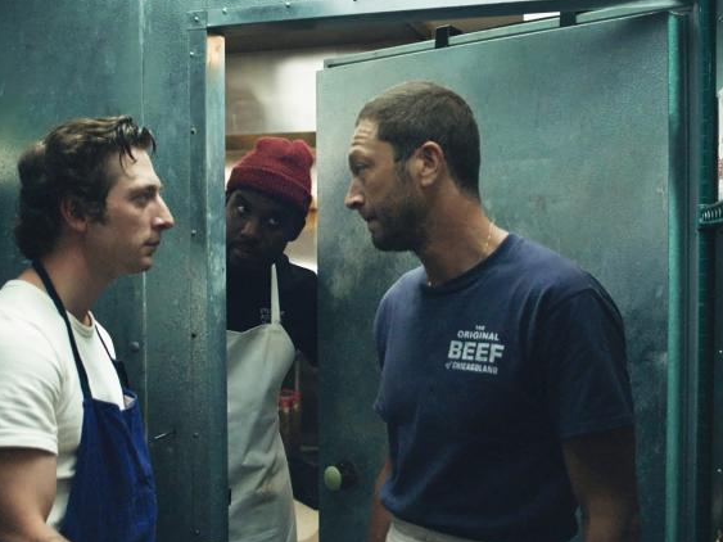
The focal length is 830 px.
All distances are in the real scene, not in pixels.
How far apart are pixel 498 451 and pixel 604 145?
0.77m

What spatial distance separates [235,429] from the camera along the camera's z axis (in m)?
2.62

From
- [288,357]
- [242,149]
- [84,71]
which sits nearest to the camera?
[84,71]

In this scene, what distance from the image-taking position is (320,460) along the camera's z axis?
2.36 meters

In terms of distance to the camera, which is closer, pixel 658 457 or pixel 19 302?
pixel 19 302

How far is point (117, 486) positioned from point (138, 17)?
1.26m

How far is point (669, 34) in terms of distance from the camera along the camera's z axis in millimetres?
1874

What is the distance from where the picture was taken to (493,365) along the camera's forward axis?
61.8 inches

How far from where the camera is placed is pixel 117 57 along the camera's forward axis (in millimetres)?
2211

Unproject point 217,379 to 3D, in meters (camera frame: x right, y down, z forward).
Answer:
(-0.38, 0.29, 2.19)

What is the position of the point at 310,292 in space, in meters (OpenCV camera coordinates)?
(-0.17, 0.07, 2.77)

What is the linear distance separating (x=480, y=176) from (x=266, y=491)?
1234mm

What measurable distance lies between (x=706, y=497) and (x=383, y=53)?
4.36 ft

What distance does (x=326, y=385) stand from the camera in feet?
7.61

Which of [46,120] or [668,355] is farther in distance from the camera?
[46,120]

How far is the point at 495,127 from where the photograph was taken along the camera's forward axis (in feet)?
6.77

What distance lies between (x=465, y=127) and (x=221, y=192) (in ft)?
2.42

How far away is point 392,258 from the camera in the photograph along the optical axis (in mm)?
2225

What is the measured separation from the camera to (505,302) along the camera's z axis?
159 cm

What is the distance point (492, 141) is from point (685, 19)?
19.3 inches

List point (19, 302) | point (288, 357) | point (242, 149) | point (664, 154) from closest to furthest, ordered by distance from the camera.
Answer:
point (19, 302)
point (664, 154)
point (288, 357)
point (242, 149)

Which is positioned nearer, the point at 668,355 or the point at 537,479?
the point at 537,479

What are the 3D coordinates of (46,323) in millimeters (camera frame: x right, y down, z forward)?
(-592, 98, 1513)
